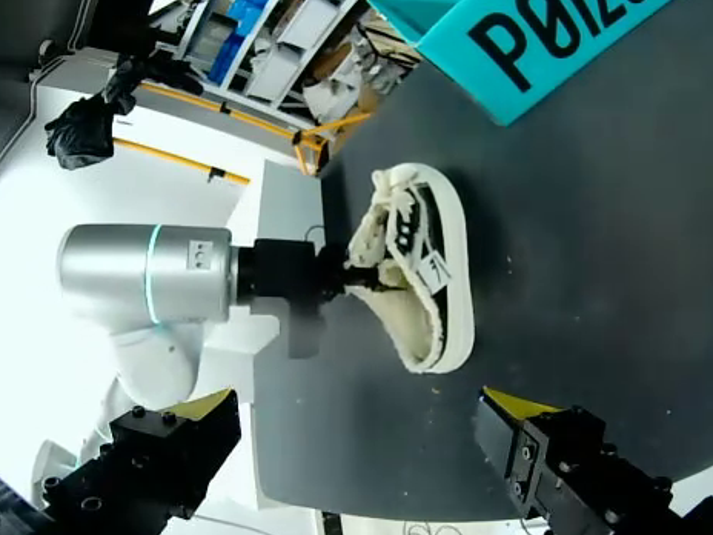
1. What's the camera depth reading for pixel [192, 363]?
(A) 188 mm (B) 494 mm (C) 305 mm
(C)
2. How far from the camera would you say pixel [417, 337] is?
(A) 659 mm (B) 2578 mm (C) 1303 mm (D) 333 mm
(D)
3. Can you tell how far pixel [358, 360] is from the camera?
(A) 920 mm (B) 455 mm (C) 320 mm (D) 647 mm
(B)
4. how far away is pixel [449, 106] from the camera in this shot
(A) 423 mm (B) 705 mm (C) 153 mm (D) 254 mm
(A)
5. Please estimate how far pixel [417, 337] lies from pixel [257, 400].
(A) 948 mm (B) 565 mm
(B)
